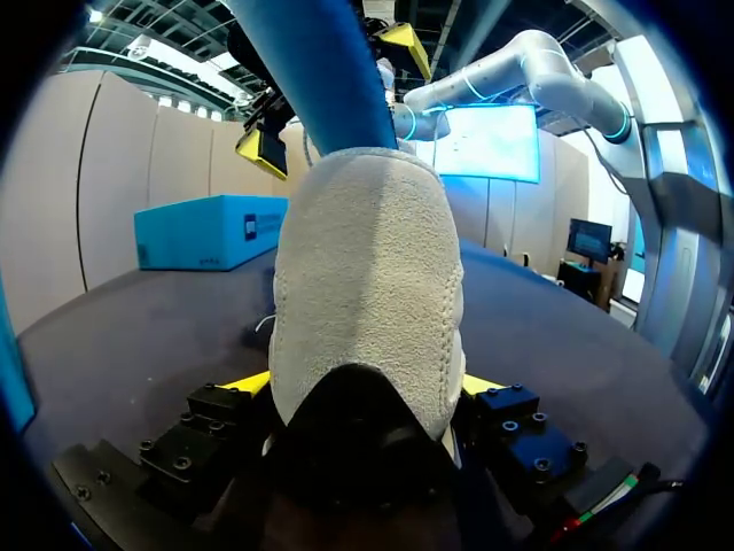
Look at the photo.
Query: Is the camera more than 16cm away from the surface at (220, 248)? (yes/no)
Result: yes
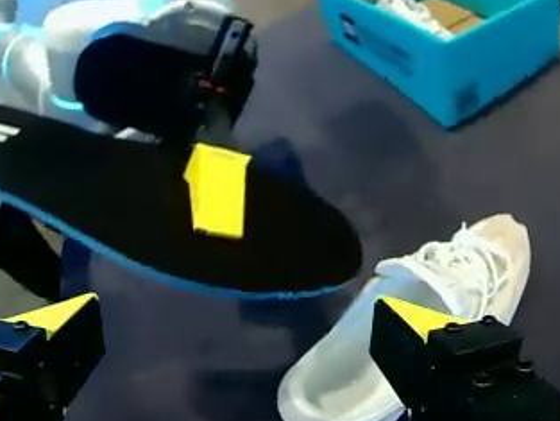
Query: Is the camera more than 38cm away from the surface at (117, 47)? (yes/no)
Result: no
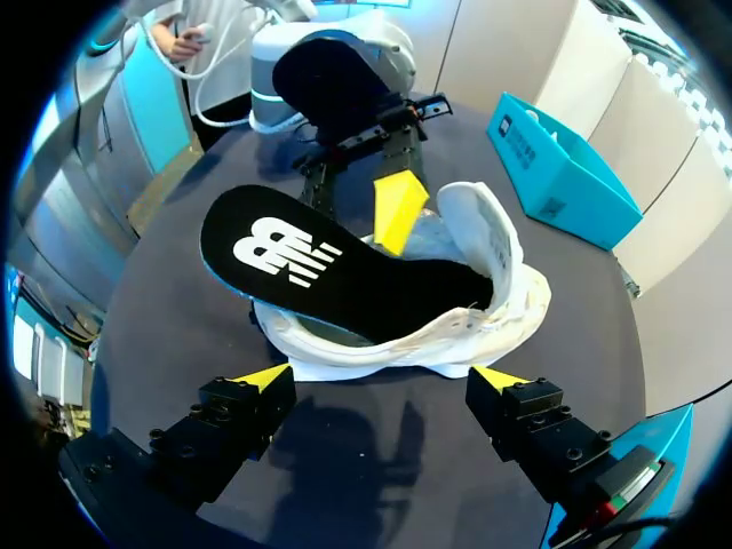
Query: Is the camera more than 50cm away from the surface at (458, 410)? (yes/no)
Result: no
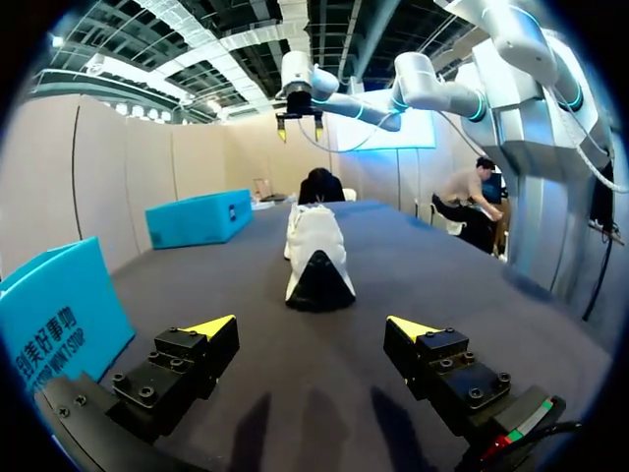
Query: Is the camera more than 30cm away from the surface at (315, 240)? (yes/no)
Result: no
